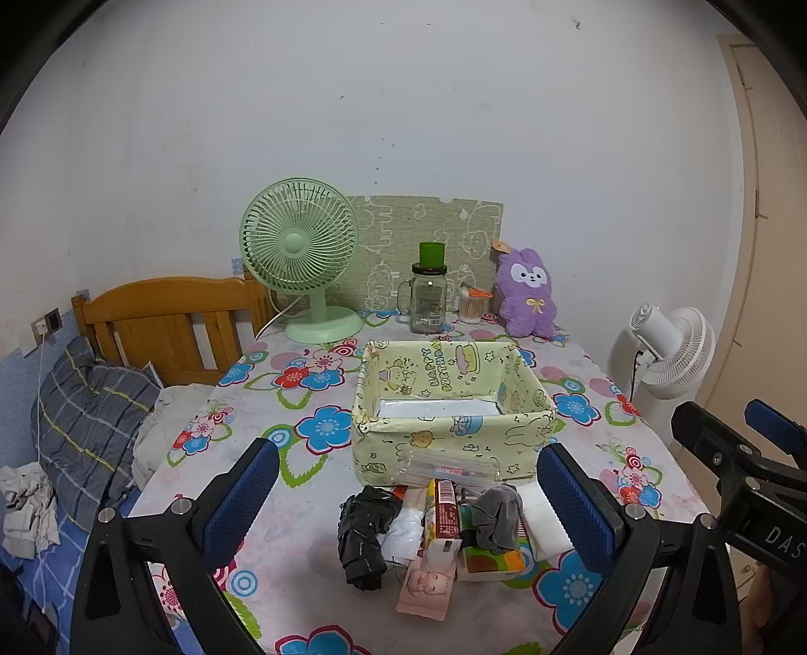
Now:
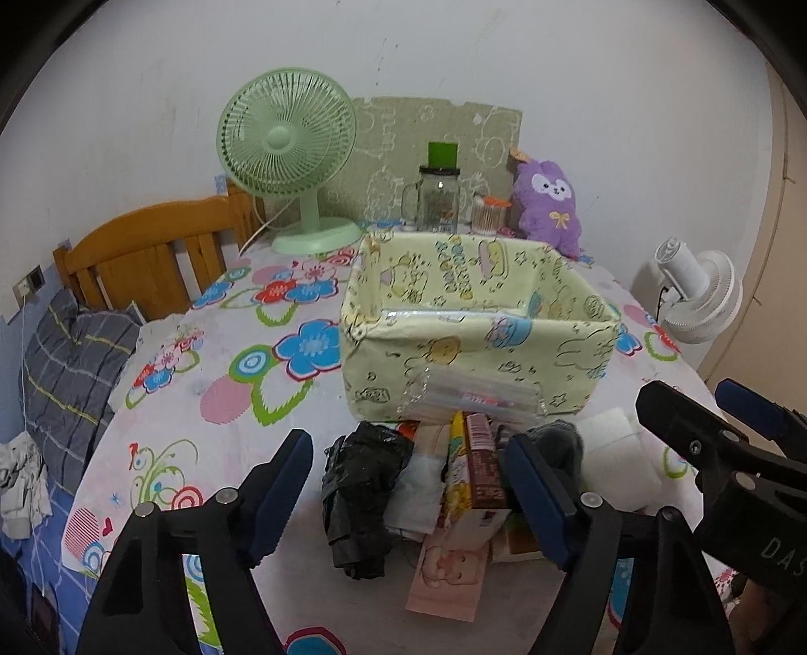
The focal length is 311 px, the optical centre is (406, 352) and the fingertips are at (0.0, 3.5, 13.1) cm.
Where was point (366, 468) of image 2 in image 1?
[370, 516]
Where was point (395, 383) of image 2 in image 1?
[390, 460]
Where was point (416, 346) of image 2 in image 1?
[403, 436]
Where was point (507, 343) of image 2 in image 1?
[466, 433]
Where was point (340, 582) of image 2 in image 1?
[350, 594]
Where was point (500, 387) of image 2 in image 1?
[464, 461]
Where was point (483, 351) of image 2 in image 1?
[450, 438]
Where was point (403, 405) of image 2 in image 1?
[395, 475]
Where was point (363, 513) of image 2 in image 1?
[368, 544]
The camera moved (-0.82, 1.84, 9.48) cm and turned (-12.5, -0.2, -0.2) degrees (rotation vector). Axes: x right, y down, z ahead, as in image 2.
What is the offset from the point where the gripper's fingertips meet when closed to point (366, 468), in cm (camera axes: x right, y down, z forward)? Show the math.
In image 1: (370, 516)
Lens distortion: too large to triangulate
Depth by eye ≈ 17.0 cm
Right of the camera ≈ -2.3 cm
Down from the camera ≈ 6.8 cm
From the fingertips = (right, down, depth) - fingertips = (-2.3, 6.8, 17.0) - (0.0, 3.5, 13.1) = (-2.3, 3.3, 3.9) cm
Would the fingertips close on that exact spot? no
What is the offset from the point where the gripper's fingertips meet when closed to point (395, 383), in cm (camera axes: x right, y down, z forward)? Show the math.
In image 1: (390, 460)
Lens distortion: small
Without the rotation = (390, 460) rotated by (12.5, 0.2, 0.2) degrees = (392, 388)
Shift in y = 388 - 383 = 5 px, too small to triangulate
Depth by eye ≈ 20.4 cm
Right of the camera = (x - centre x) × depth / focal length = (395 - 406) × 20.4 / 311 = -0.7 cm
Down from the camera = (y - centre y) × depth / focal length = (383 - 352) × 20.4 / 311 = 2.0 cm
From the fingertips = (right, down, depth) - fingertips = (-0.7, 2.0, 20.4) - (0.0, 3.5, 13.1) = (-0.7, -1.5, 7.3) cm
Would the fingertips close on that exact spot? no
